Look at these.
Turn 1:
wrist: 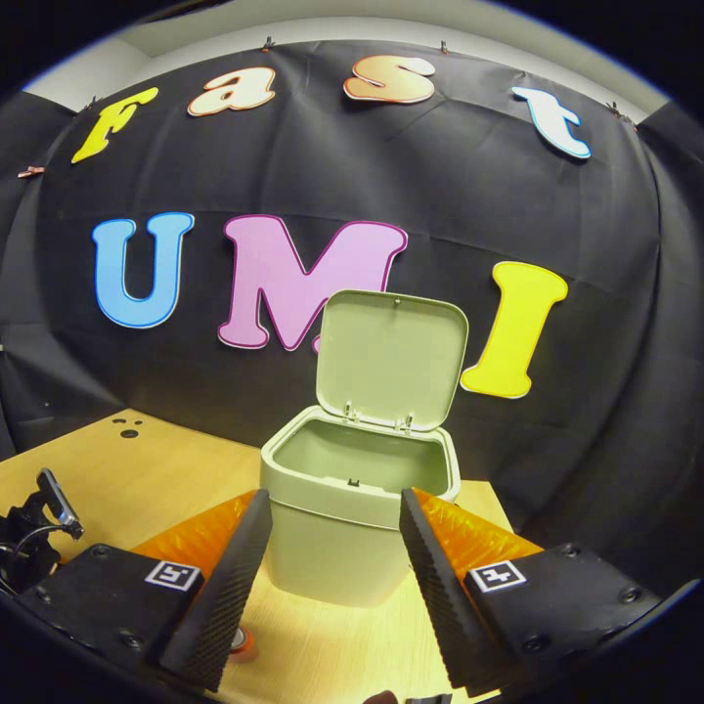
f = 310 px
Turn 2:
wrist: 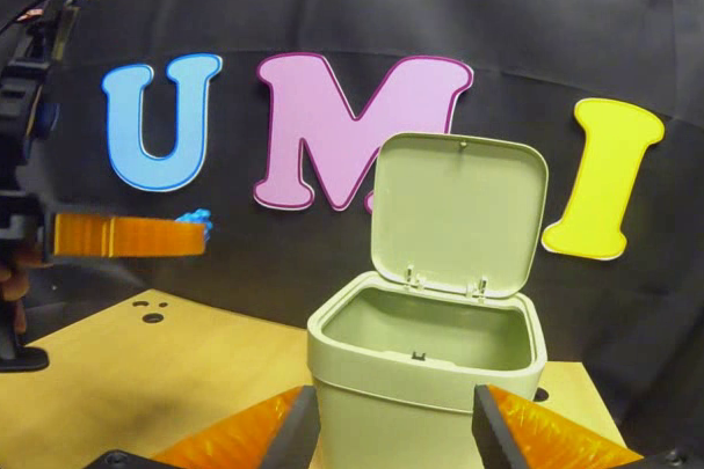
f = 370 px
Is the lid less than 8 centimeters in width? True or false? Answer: False
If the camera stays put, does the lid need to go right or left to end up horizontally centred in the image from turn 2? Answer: left
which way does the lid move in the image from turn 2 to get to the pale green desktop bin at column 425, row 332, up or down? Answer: down
